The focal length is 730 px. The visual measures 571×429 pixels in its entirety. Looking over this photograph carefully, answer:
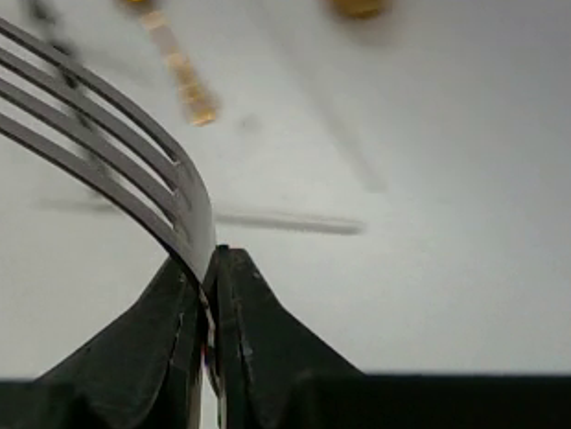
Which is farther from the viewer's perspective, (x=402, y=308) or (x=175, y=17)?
(x=175, y=17)

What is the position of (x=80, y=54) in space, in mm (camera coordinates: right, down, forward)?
(-160, -125, 547)

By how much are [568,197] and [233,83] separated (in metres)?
0.232

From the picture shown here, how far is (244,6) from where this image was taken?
537 mm

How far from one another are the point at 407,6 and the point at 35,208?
303mm

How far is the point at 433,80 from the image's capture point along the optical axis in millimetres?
496

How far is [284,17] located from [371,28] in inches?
2.52

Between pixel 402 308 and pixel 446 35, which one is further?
pixel 446 35

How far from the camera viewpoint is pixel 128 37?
1.789ft

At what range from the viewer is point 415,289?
1.492ft

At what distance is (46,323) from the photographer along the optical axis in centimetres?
48.2

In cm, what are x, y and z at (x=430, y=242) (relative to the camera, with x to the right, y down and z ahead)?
(8.8, 1.6, 46.3)

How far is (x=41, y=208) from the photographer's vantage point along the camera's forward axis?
20.07 inches

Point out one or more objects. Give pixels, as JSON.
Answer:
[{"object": "silver fork", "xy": [69, 120]}]

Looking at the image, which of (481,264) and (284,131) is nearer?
(481,264)

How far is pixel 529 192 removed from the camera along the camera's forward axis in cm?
46.3

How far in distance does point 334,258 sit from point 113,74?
22.0 centimetres

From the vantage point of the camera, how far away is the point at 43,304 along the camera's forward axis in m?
0.487
